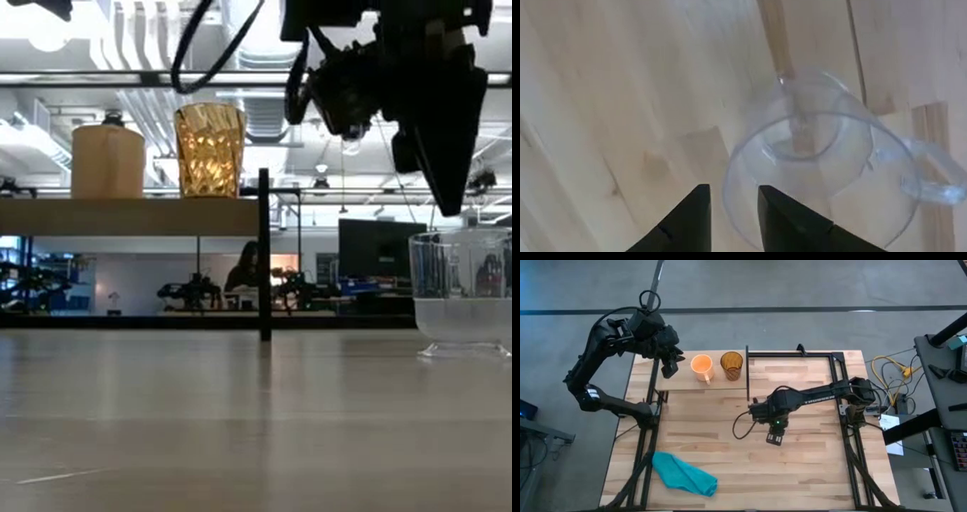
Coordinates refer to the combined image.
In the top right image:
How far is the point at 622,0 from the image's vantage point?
0.18m

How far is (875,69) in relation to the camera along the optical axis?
186 mm

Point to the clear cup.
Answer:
[830,179]

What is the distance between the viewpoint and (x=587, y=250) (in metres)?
0.25

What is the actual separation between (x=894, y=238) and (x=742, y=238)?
0.11 metres

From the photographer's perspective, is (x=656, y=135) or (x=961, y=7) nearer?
(x=961, y=7)

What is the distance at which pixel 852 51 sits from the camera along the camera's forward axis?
183 mm

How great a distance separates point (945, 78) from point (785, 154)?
9.7 centimetres

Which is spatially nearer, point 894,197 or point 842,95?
point 842,95

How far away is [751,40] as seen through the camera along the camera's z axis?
0.602ft

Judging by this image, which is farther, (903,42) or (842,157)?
(842,157)

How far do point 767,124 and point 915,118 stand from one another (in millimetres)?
86

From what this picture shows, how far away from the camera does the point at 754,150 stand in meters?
0.21

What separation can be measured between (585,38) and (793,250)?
176 mm

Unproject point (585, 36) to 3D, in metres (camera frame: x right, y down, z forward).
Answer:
(-0.097, -0.055, 0.187)

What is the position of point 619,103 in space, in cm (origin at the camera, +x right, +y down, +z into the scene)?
(-8.2, -1.5, 20.2)

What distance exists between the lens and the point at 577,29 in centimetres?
18.6

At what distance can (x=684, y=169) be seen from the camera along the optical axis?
218 mm
